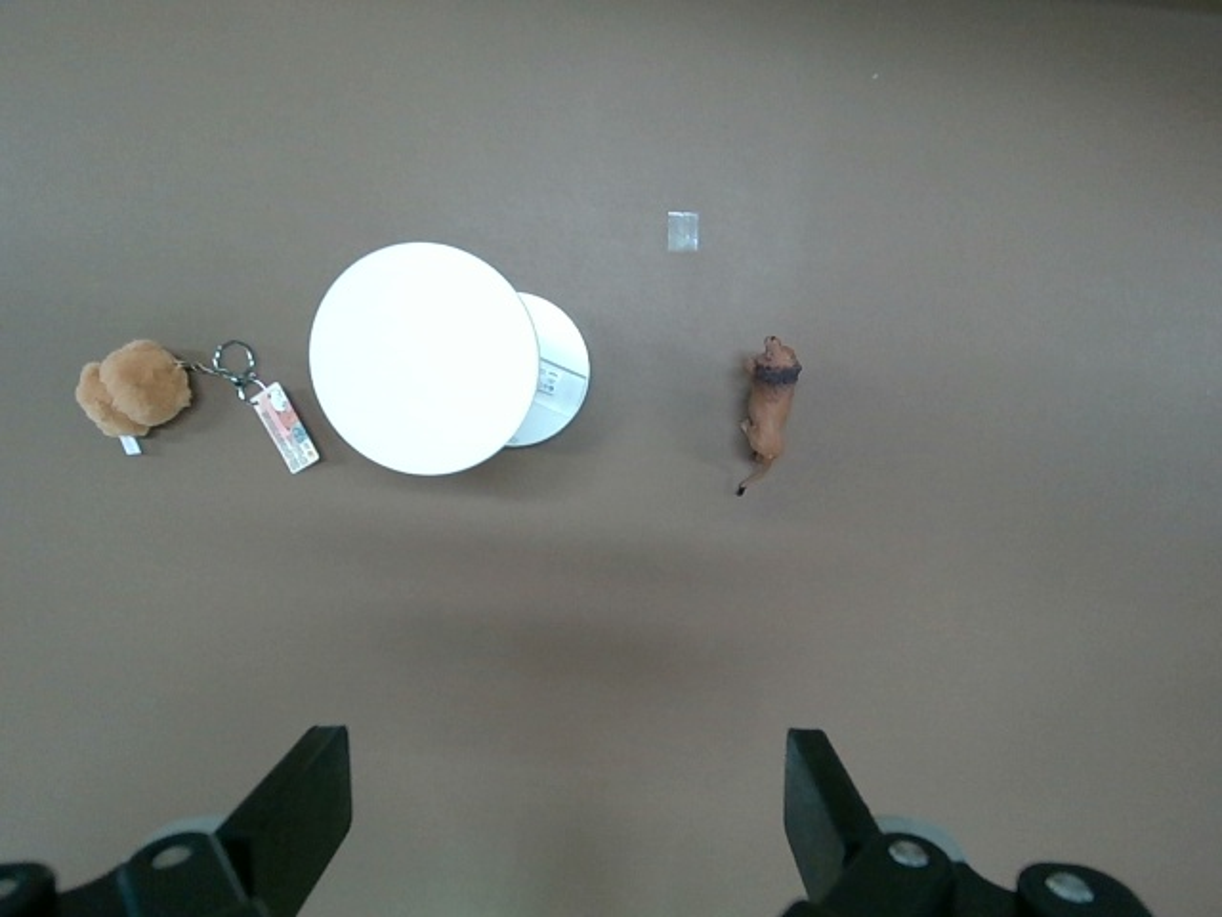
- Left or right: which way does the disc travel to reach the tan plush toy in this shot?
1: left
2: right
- 1
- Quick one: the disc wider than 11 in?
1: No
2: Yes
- 1
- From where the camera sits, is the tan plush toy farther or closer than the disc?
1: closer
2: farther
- 2
